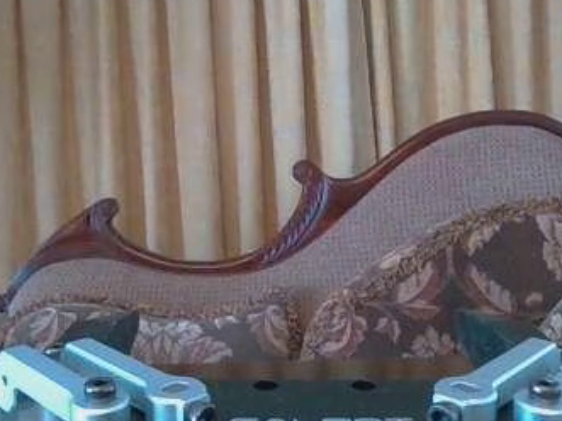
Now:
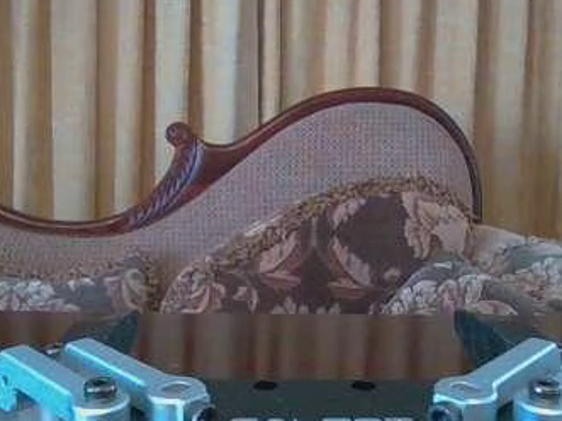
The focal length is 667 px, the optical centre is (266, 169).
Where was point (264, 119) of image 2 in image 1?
[383, 150]
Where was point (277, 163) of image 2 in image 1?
[404, 193]
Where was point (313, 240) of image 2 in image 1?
[450, 268]
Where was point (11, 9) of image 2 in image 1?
[134, 64]
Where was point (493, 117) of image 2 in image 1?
out of view
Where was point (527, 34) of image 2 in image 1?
out of view
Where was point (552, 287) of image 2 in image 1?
out of view
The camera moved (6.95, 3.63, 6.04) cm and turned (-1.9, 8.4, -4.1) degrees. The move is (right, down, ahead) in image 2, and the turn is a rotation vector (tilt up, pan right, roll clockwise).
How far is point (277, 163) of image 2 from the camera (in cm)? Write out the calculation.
Same point in image 1: (404, 193)
Lens distortion: small
Without the rotation = (404, 193) rotated by (1.9, -8.4, 4.1) degrees = (303, 177)
Disparity in x = 303 - 277 = 26 px
Pixels from centre = 303 - 266 = 37 px
Depth = (focal length * move right - pixels from centre * move ahead) / disparity = (667 * 6.95 - 37 * 6.04) / 26 = (4635.65 - 223.48) / 26 = 4412.17 / 26 = 169.7 cm
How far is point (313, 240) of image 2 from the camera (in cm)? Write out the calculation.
Same point in image 1: (450, 268)
Lens distortion: small
Without the rotation = (450, 268) rotated by (1.9, -8.4, 4.1) degrees = (341, 252)
Disparity in x = 341 - 313 = 28 px
Pixels from centre = 341 - 266 = 75 px
Depth = (focal length * move right - pixels from centre * move ahead) / disparity = (667 * 6.95 - 75 * 6.04) / 28 = (4635.65 - 453) / 28 = 4182.65 / 28 = 149.4 cm
